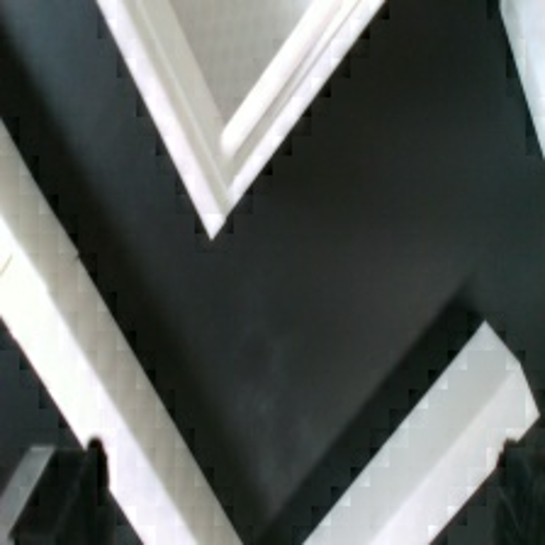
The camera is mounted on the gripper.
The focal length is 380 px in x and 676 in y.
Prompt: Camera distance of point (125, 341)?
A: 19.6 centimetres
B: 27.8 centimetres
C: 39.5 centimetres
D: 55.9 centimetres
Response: A

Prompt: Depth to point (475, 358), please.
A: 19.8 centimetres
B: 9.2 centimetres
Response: A

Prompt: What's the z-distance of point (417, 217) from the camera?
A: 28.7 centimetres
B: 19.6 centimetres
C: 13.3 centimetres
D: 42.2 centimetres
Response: B

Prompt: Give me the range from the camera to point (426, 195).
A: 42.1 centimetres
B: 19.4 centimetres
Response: B

